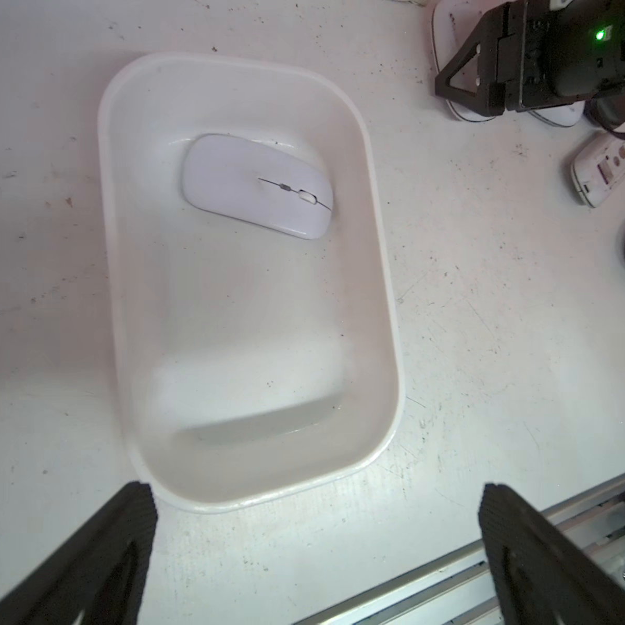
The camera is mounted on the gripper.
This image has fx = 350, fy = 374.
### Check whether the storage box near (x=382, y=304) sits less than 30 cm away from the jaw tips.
yes

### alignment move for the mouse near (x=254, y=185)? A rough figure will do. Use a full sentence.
Before approaching the mouse near (x=254, y=185), the arm must first move 5 cm to the left and 5 cm up.

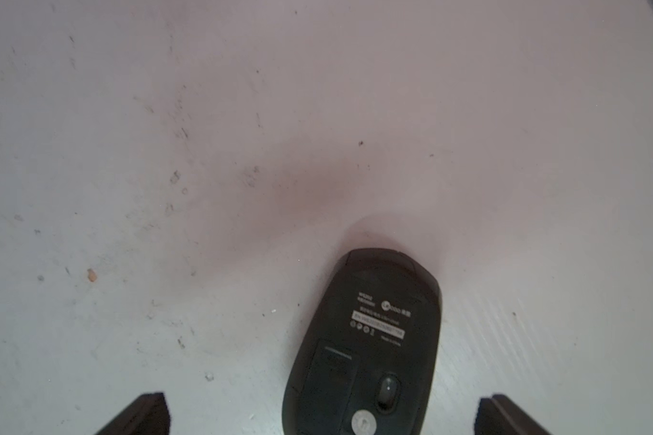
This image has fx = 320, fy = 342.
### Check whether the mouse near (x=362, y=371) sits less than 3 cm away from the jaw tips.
no

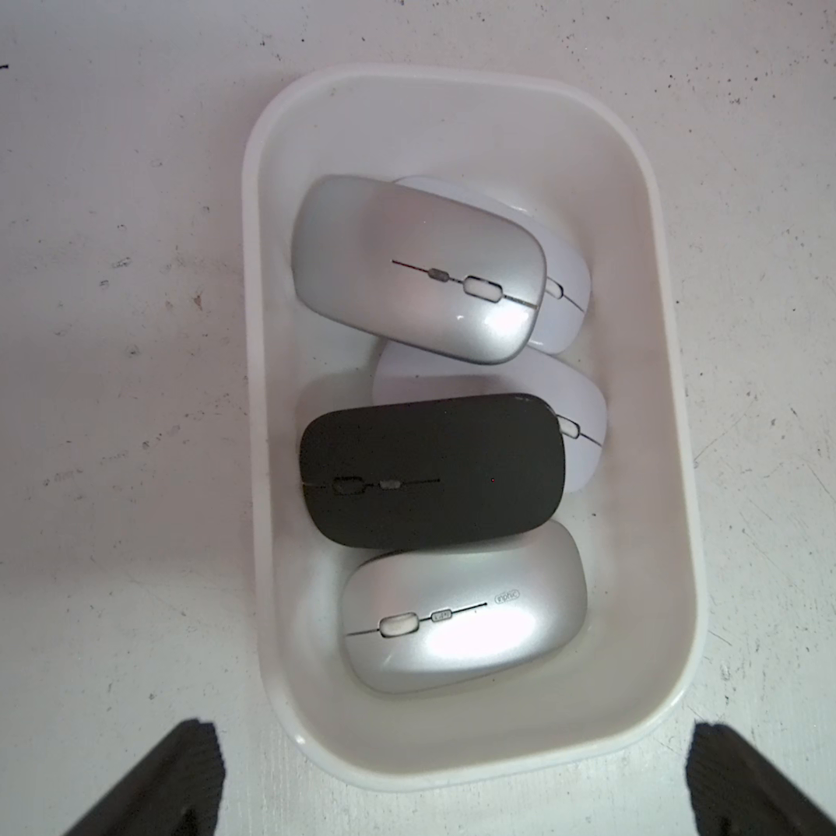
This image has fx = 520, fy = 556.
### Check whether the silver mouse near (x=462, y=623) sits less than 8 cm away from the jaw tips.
no

